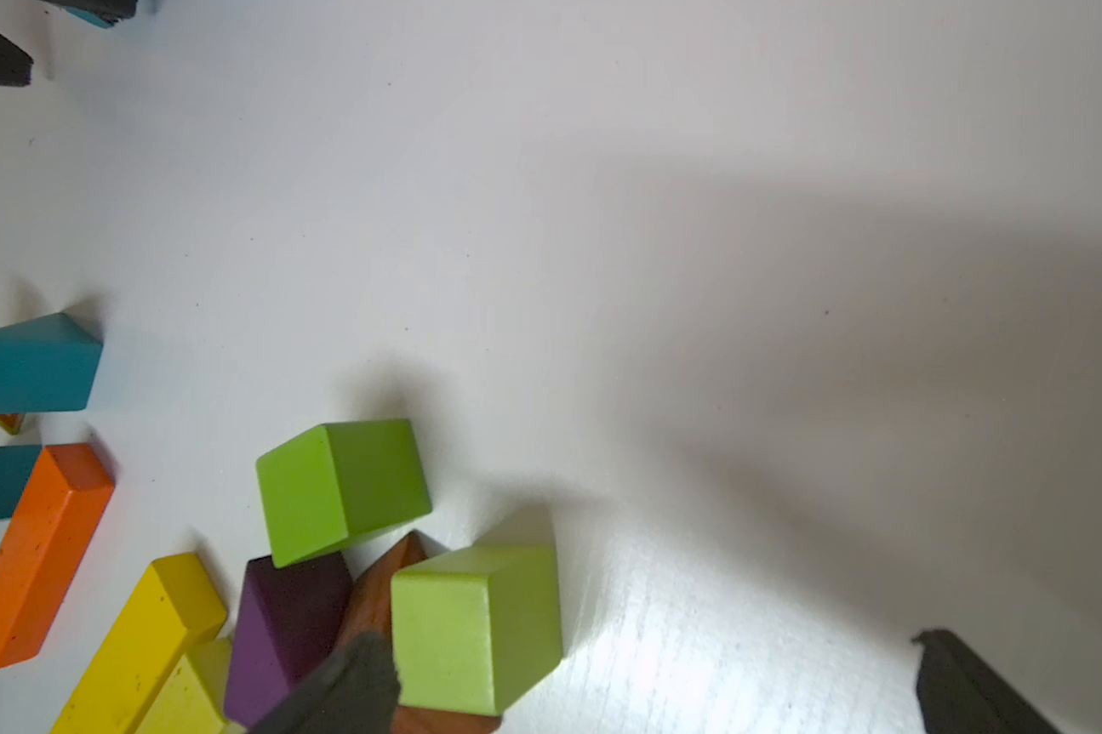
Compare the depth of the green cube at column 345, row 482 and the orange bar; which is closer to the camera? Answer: green cube
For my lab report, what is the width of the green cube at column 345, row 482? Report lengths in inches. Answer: 1.2
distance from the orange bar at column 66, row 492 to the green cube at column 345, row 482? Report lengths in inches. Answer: 6.4
